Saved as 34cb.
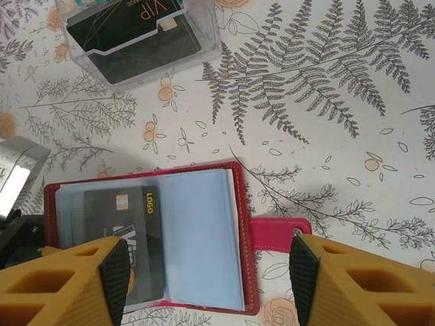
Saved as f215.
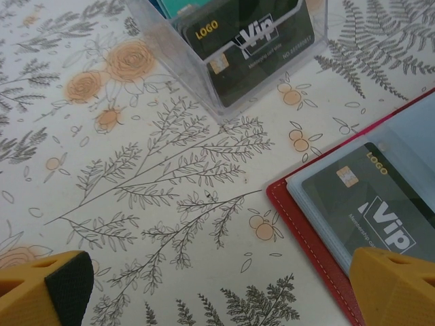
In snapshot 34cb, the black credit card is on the left.
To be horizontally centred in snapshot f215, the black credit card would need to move left.
